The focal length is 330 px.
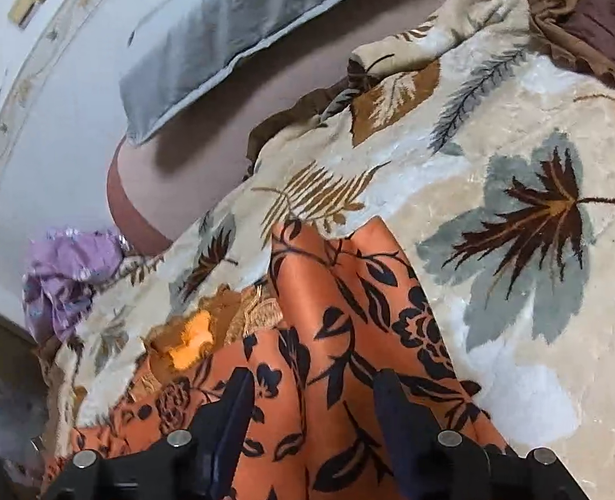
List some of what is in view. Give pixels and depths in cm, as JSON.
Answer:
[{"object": "blanket", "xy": [547, 285], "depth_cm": 15.1}]

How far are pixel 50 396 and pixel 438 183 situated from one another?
94.7cm

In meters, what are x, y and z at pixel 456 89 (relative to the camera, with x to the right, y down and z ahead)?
(0.159, -0.179, 0.304)

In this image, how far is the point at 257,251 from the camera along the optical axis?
0.358 m

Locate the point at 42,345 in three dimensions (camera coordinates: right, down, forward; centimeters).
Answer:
(-68.4, 22.2, 62.1)

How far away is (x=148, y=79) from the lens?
36.5cm

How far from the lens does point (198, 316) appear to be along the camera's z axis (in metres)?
0.326

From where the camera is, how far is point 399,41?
0.360 metres

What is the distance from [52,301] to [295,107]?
665 mm

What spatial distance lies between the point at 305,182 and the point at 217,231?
0.441ft

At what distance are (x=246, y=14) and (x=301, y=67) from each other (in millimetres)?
109

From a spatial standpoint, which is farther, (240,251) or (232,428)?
(240,251)

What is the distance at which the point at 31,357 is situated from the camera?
2.954 ft

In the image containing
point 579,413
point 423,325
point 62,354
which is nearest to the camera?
point 579,413

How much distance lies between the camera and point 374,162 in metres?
0.314

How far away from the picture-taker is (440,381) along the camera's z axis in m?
0.161

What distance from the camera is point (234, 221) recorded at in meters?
0.416
